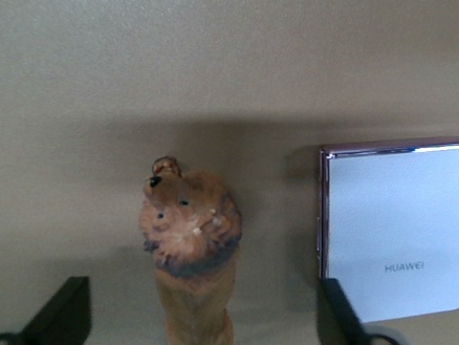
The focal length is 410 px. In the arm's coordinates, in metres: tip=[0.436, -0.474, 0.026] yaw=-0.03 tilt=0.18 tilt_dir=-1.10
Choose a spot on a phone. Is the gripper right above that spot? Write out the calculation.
Phone: pixel (400, 230)
Spot straight below the gripper: (204, 289)
Offset right in the image ≈ 0.094 m
Offset up in the image ≈ 0.009 m
Image right, in the arm's axes = (cos(yaw), sin(yaw)) = (cos(-0.03), sin(-0.03)) = (1.000, -0.030)
Image up, in the arm's axes = (-sin(yaw), cos(yaw)) = (0.030, 1.000)
Move = offset right · image right + offset up · image up = 0.094 · (1.000, -0.030) + 0.009 · (0.030, 1.000) = (0.094, 0.006) m
Target = tip + move = (0.436, -0.474) + (0.094, 0.006) = (0.530, -0.468) m
Length of the move = √(0.094² + 0.006²) = 0.094 m
Lined up (within 0.02 m)? 0.094 ≥ 0.02, so no
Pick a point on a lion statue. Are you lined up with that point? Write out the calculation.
Lion statue: pixel (189, 277)
Spot straight below the gripper: (204, 289)
Offset right in the image ≈ -0.005 m
Offset up in the image ≈ 0.010 m
Image right, in the arm's axes = (cos(yaw), sin(yaw)) = (cos(-0.03), sin(-0.03)) = (1.000, -0.030)
Image up, in the arm's axes = (-sin(yaw), cos(yaw)) = (0.030, 1.000)
Move = offset right · image right + offset up · image up = -0.005 · (1.000, -0.030) + 0.010 · (0.030, 1.000) = (-0.005, 0.010) m
Target = tip + move = (0.436, -0.474) + (-0.005, 0.010) = (0.431, -0.464) m
Length of the move = √((-0.005)² + 0.010²) = 0.011 m
Lined up (within 0.02 m)? 0.011 < 0.02, so yes
